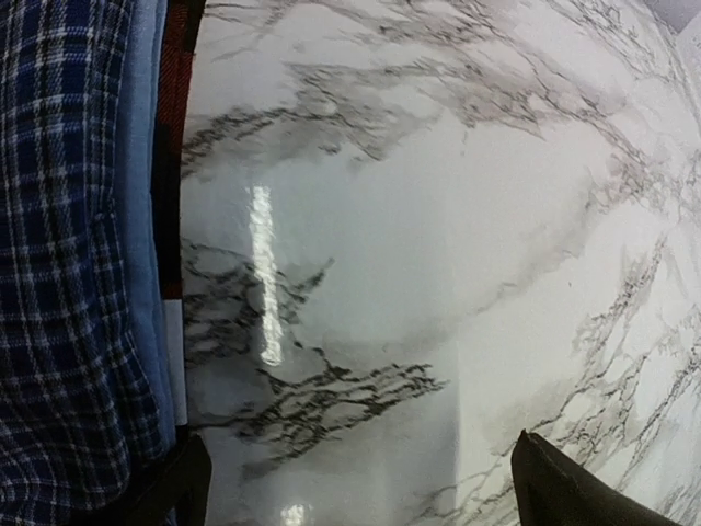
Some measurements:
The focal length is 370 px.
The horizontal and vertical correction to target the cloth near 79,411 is 0.05 m to the left and 0.04 m up.
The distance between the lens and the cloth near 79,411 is 0.05 m.
